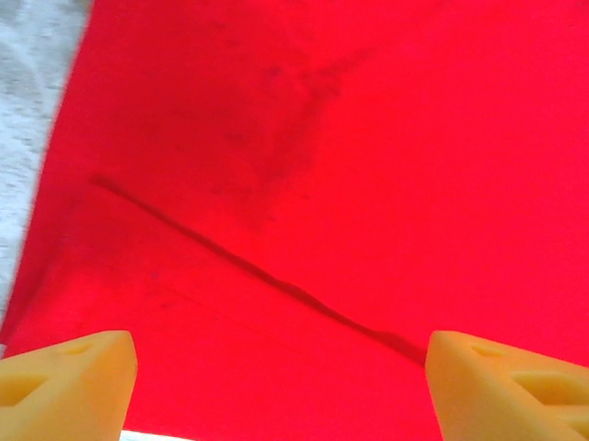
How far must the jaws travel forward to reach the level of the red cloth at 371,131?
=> 106 mm
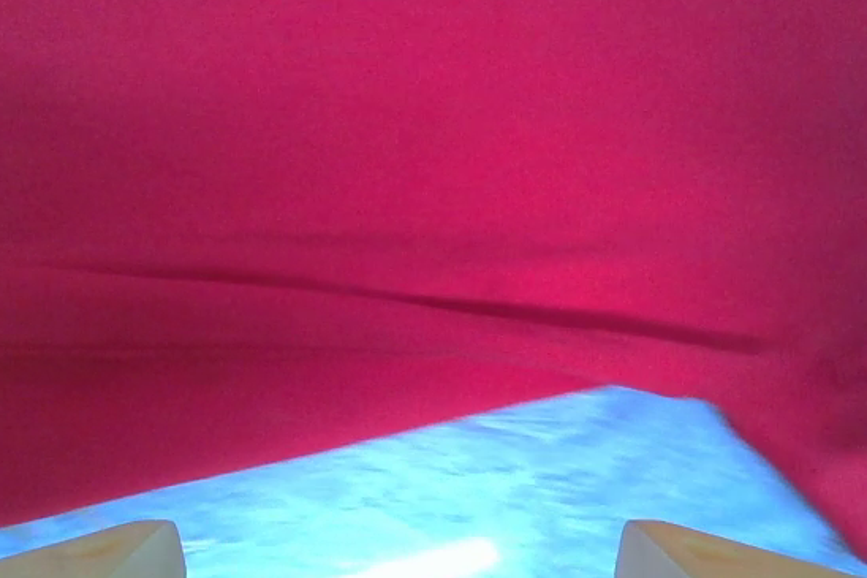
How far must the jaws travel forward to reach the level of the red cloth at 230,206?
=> 90 mm
